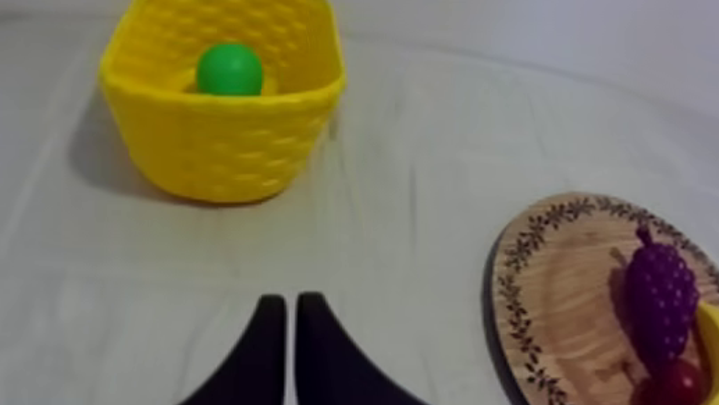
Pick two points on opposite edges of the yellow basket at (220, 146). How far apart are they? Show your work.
Actual span ≈ 18.6 cm
Edge pixels: (103, 89), (341, 89)
Span in pixels = 341 - 103 = 238 px
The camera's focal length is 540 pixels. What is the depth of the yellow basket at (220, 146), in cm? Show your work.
Distance from the camera = focal length × actual span / span in pixels = 540 × 18.6 / 238 = 42.2 cm
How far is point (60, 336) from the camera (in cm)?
37.3
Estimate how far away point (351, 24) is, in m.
0.70
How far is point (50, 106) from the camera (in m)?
0.58
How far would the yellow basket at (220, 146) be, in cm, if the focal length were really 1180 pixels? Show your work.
Distance from the camera = focal length × actual span / span in pixels = 1180 × 18.6 / 238 = 92.2 cm
